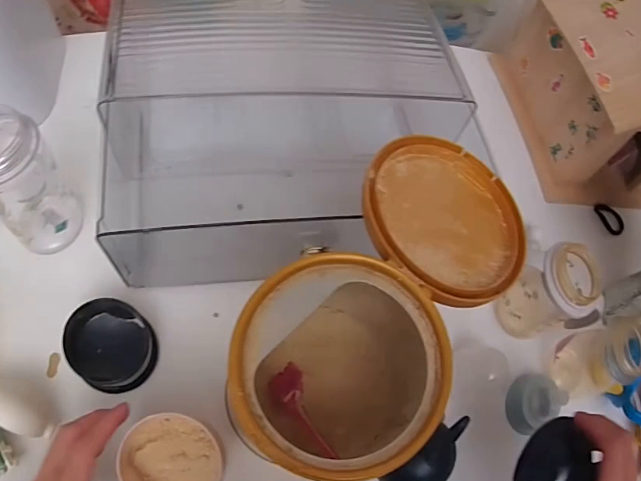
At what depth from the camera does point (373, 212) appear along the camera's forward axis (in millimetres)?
306

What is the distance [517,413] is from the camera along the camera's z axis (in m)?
0.415

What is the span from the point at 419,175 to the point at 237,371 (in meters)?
0.196

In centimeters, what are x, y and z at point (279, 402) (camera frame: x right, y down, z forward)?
(-2.7, 11.8, 33.7)

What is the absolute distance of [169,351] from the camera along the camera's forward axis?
38.4cm

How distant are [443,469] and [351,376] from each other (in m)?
0.126

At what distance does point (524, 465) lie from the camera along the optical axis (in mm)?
291

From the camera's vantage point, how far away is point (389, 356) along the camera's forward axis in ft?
1.191

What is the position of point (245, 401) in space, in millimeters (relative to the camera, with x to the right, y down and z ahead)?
(-36, 83, 236)

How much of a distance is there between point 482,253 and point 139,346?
0.282 m

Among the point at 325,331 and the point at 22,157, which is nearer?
the point at 22,157

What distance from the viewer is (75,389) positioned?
1.159ft

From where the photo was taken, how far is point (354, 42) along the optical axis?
1.652 feet

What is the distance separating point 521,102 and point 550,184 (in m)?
0.119

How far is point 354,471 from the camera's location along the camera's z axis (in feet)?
0.775

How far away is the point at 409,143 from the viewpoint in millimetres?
350

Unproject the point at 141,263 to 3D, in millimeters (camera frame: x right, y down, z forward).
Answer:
(-160, 20, 407)

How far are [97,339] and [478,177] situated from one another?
0.338 meters

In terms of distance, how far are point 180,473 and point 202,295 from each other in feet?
0.541
